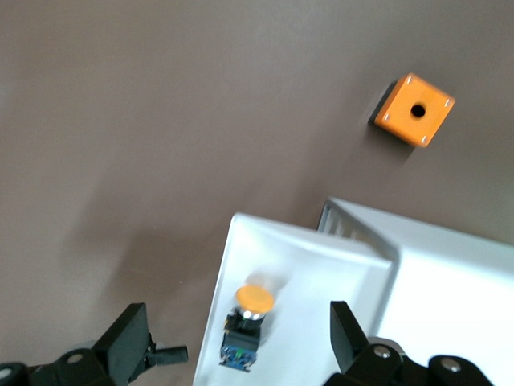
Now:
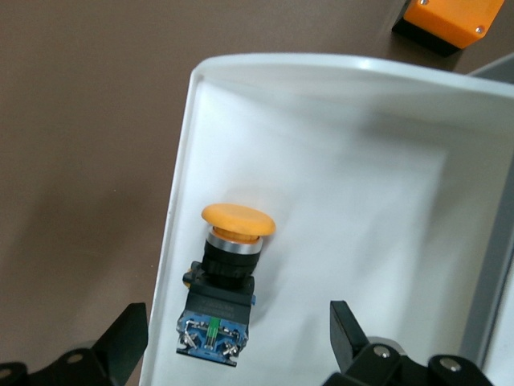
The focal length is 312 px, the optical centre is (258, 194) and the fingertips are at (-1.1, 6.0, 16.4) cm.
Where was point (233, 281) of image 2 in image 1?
[250, 330]
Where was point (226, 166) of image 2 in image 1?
[247, 266]
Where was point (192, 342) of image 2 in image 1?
[227, 359]
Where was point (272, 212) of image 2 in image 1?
[272, 290]
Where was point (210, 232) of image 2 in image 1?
[238, 305]
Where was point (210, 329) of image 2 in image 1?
[237, 353]
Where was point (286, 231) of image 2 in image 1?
[279, 299]
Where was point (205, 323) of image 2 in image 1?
[234, 350]
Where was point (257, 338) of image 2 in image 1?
[261, 355]
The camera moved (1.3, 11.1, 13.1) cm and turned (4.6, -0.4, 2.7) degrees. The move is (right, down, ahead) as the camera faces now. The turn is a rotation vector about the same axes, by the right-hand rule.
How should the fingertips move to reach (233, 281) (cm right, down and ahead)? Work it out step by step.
Same point in image 1: (250, 330)
Lens distortion: small
Without the rotation = (250, 330) rotated by (-4.6, 0.4, -2.7) degrees = (259, 361)
Shift in y = 361 − 281 = 80 px
Pixels from centre = 361 − 194 = 167 px
Depth = (focal length × move down − pixels from centre × move ahead) ÷ shift = (312 × 11.1 − 167 × 13.1) ÷ 80 = (3463.2 − 2187.7) ÷ 80 = 1275.5 ÷ 80 = 15.9 cm
Right of the camera = (x − centre x) × depth ÷ focal length = (233 − 258) × 15.9 ÷ 312 = -1.3 cm
Down from the camera = (y − centre y) × depth ÷ focal length = (281 − 194) × 15.9 ÷ 312 = 4.4 cm
From the fingertips = (right, down, depth) − fingertips = (-1.3, 4.4, 15.9) − (-1.1, 6.0, 16.4) = (-0.2, -1.6, -0.5) cm
Is that point where the fingertips would close? maybe
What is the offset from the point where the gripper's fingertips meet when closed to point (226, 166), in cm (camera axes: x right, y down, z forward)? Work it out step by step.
Same point in image 1: (247, 266)
Lens distortion: small
Without the rotation = (247, 266) rotated by (-4.6, 0.4, -2.7) degrees = (253, 293)
Shift in y = 293 − 166 = 127 px
Pixels from centre = 293 − 194 = 99 px
Depth = (focal length × move down − pixels from centre × move ahead) ÷ shift = (312 × 11.1 − 99 × 13.1) ÷ 127 = (3463.2 − 1296.9) ÷ 127 = 2166.3 ÷ 127 = 17.1 cm
Right of the camera = (x − centre x) × depth ÷ focal length = (226 − 258) × 17.1 ÷ 312 = -1.8 cm
Down from the camera = (y − centre y) × depth ÷ focal length = (166 − 194) × 17.1 ÷ 312 = -1.5 cm
From the fingertips = (right, down, depth) − fingertips = (-1.8, -1.5, 17.1) − (-1.1, 6.0, 16.4) = (-0.7, -7.5, 0.7) cm
Is that point where the fingertips would close? no
